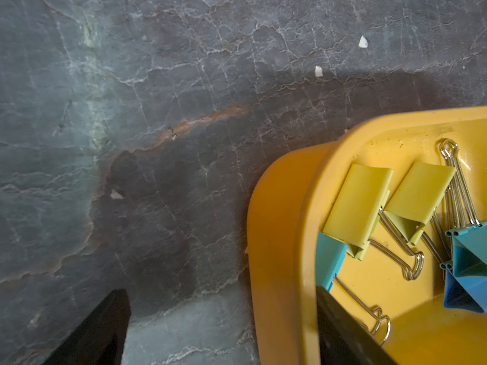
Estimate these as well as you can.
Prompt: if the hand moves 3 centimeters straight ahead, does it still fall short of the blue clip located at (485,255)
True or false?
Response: True

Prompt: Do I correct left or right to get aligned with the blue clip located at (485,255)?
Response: Right

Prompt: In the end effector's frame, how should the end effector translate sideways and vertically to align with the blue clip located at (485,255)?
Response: 19.0 centimeters to the right, 4.6 centimeters down

